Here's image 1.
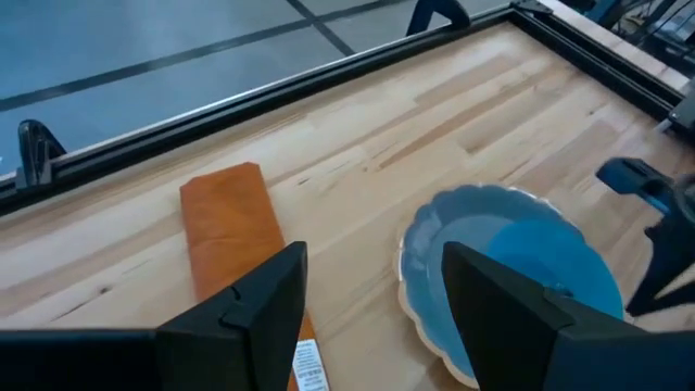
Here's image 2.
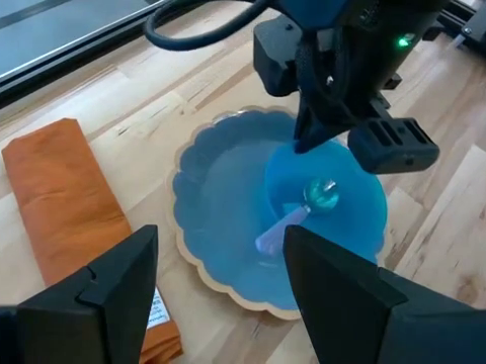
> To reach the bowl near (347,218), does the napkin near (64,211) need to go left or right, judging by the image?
Right
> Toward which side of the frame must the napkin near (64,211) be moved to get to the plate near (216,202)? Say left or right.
Right
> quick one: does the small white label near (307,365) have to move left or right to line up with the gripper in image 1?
Right
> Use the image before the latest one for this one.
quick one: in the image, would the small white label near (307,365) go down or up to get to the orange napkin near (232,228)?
Up
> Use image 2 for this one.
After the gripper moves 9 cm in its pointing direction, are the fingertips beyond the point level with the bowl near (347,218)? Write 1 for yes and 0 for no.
0
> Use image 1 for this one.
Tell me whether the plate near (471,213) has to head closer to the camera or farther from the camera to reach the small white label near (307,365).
Closer
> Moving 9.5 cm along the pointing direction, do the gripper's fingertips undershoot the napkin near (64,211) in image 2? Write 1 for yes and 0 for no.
1
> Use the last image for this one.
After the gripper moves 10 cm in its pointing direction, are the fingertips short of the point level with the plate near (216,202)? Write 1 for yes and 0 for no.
1
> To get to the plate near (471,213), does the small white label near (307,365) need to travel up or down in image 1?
Up
